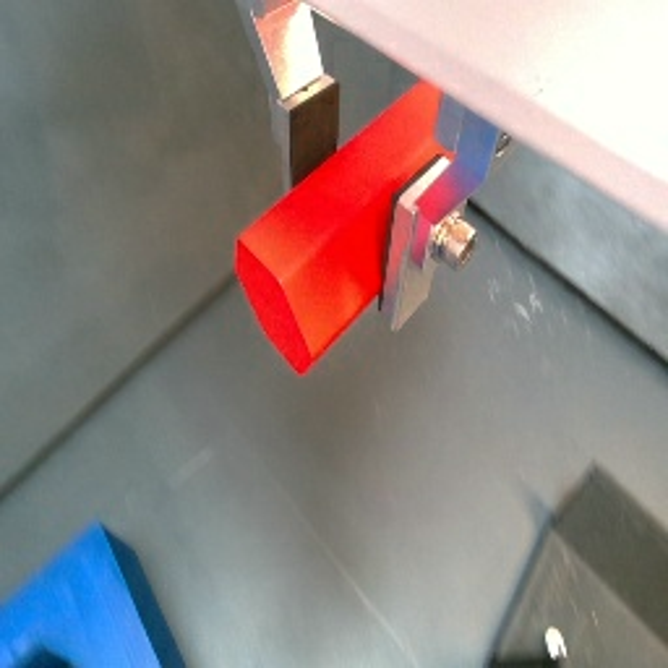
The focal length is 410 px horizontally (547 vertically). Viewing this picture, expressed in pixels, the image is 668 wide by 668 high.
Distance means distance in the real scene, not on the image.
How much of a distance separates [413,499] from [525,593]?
0.240 ft

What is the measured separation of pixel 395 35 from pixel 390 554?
218 mm

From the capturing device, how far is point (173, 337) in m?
0.293

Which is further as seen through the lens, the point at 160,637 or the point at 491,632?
the point at 491,632

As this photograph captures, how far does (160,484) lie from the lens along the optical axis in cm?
25.1

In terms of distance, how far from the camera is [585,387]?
300 millimetres

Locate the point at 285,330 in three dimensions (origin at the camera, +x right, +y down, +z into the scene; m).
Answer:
(-0.013, -0.002, 0.134)

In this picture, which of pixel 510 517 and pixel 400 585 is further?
pixel 510 517

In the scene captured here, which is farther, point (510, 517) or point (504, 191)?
point (504, 191)

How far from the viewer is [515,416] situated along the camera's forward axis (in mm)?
287

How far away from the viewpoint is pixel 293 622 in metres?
0.226

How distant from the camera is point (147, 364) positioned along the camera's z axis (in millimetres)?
283

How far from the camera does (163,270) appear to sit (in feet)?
0.914

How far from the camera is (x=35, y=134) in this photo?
230mm

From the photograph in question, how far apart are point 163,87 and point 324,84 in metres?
0.178

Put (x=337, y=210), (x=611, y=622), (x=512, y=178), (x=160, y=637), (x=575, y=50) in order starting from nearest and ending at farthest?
(x=575, y=50)
(x=337, y=210)
(x=160, y=637)
(x=611, y=622)
(x=512, y=178)

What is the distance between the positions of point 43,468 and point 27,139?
0.480 ft

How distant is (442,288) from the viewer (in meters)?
0.328

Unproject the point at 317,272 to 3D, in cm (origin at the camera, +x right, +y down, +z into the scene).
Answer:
(-0.3, -1.5, 12.4)

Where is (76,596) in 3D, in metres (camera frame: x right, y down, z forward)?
(-0.111, 0.087, 0.180)

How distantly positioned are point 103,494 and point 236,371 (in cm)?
9.8

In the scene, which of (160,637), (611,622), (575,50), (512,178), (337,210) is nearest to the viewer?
(575,50)

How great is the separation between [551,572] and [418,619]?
83 mm
